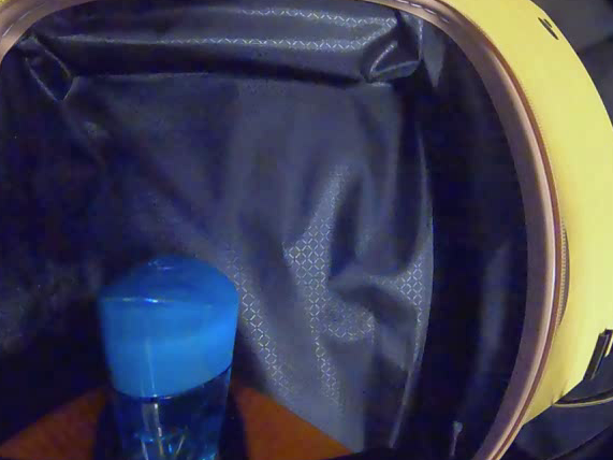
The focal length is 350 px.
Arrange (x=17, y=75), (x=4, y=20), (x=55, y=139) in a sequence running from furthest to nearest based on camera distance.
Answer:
(x=55, y=139) → (x=17, y=75) → (x=4, y=20)

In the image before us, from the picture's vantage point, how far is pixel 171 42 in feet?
0.424

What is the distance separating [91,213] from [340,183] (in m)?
0.127

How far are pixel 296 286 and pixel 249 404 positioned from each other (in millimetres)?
75

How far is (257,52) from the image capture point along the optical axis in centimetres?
15.0

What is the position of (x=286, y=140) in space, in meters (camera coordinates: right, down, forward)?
(-0.009, -0.052, 0.175)

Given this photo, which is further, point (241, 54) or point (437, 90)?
point (437, 90)

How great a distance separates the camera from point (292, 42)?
15.2 centimetres

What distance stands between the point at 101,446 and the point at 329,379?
0.432 feet

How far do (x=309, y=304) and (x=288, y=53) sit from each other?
0.145 m

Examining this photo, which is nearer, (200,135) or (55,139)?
(55,139)

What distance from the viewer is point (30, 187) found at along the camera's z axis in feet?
0.350

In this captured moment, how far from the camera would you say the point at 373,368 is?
19.3 centimetres

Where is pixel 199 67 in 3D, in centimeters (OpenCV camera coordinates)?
(-4.7, -9.4, 15.2)

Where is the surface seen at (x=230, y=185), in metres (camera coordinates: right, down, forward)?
(-0.036, -0.024, 0.162)

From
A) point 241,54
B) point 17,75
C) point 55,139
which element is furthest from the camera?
point 241,54

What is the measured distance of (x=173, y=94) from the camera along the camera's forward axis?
0.154 meters

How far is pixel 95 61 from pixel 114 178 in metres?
0.068

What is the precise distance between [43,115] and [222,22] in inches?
3.83

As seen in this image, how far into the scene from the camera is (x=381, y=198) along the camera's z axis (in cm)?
19.4

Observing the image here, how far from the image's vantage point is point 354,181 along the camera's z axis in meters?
0.188

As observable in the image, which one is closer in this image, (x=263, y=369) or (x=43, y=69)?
(x=43, y=69)

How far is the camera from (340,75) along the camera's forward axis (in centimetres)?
17.8
